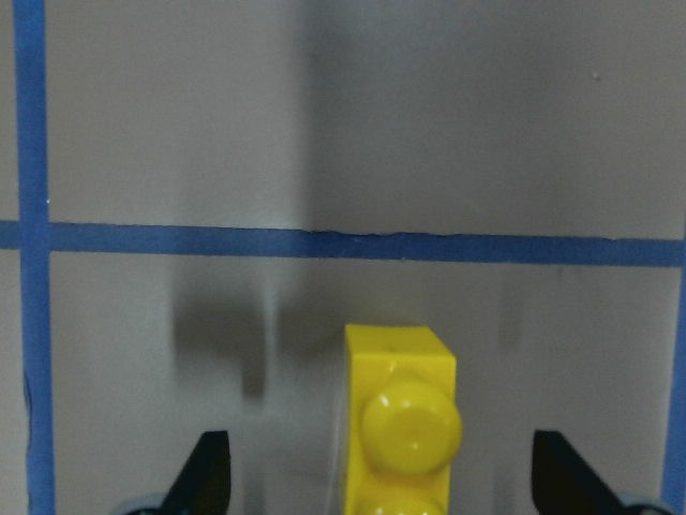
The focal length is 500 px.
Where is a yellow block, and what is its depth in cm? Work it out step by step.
Position in the image: (403, 415)
Endpoints: (348, 419), (460, 421)
Apparent size = sqrt((460 - 348)^2 + (421 - 419)^2) = 112 px
Real size ≈ 3.1 cm
Depth = focal length * real size / apparent size = 500 * 3.1 / 112 = 13.8 cm
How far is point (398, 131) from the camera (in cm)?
17.5
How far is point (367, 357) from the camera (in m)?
0.144
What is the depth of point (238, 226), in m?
0.176
